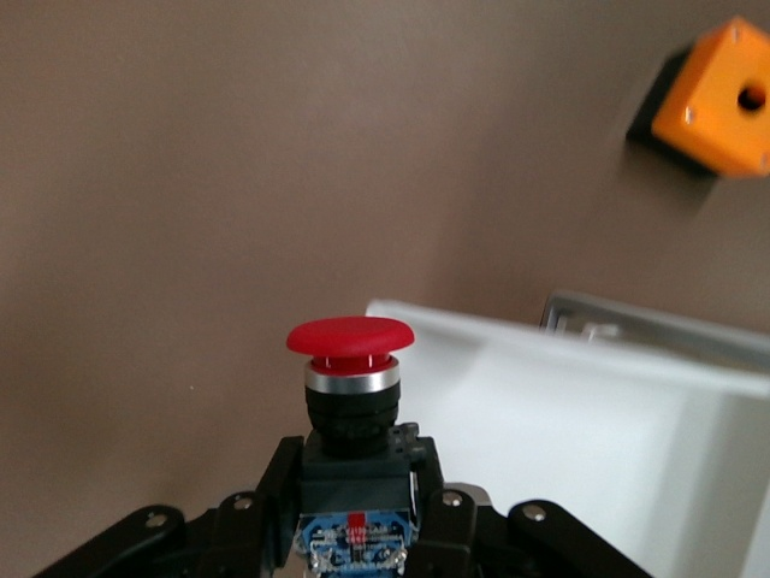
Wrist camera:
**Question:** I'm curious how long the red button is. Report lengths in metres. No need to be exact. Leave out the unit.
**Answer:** 0.04

